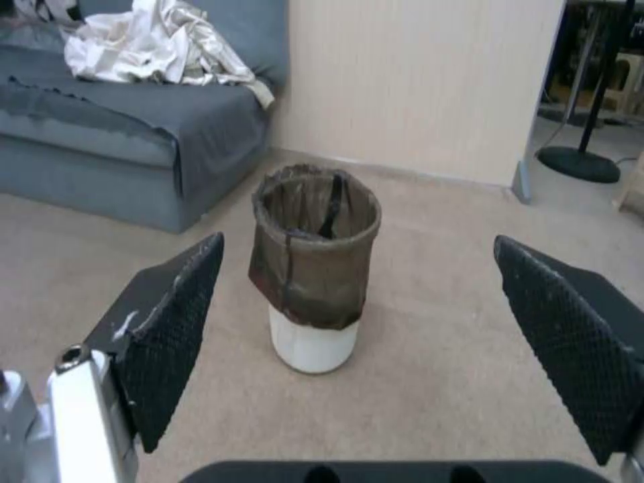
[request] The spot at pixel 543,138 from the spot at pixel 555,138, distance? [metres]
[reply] 0.10 metres.
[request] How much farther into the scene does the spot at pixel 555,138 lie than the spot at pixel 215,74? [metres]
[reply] 1.03 metres.
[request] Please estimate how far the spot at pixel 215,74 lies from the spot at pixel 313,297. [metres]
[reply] 0.96 metres.
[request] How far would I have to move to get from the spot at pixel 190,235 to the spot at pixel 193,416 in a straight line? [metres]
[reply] 0.54 metres.
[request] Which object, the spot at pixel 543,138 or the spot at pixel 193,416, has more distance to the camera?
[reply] The spot at pixel 543,138.
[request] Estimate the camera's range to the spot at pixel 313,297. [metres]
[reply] 0.58 metres.
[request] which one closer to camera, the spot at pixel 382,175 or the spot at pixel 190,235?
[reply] The spot at pixel 190,235.
